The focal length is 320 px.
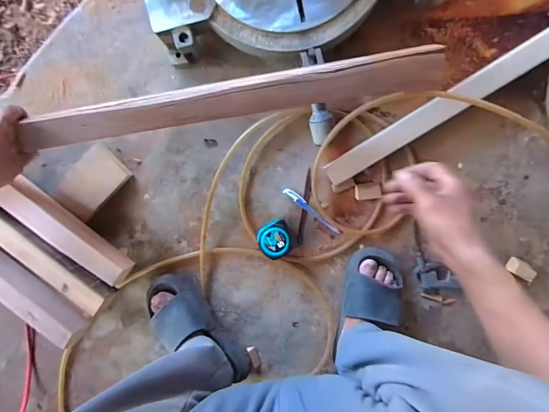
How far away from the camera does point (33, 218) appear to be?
537 millimetres

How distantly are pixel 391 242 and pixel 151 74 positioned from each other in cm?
53.2

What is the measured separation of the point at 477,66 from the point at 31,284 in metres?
0.86

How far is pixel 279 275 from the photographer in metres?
0.60

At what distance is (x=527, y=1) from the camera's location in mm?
526

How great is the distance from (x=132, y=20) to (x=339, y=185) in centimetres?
46.5

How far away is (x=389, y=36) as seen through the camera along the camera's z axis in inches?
21.03

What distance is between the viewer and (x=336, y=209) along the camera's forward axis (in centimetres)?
58.6

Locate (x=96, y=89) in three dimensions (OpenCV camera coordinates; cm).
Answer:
(-31.0, -20.3, 55.1)

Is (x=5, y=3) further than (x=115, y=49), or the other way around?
(x=5, y=3)

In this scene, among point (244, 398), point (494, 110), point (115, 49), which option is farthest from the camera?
point (115, 49)

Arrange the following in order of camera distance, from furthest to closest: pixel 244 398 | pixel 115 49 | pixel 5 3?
pixel 5 3 > pixel 115 49 > pixel 244 398

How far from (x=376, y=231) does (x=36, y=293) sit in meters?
0.62

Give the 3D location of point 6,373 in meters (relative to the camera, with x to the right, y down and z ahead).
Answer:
(-0.566, 0.354, 0.669)

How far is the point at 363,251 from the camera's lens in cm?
56.3

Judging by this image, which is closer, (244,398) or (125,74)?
(244,398)

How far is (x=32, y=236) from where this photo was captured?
1.793 ft

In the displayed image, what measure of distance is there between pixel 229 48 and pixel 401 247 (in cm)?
47.0

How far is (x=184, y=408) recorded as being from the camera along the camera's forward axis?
0.37 metres

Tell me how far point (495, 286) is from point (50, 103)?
706 millimetres

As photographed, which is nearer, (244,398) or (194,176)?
(244,398)

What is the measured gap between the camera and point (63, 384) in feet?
2.17

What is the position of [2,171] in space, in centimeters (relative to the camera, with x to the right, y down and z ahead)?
(-37.5, -4.8, 43.6)
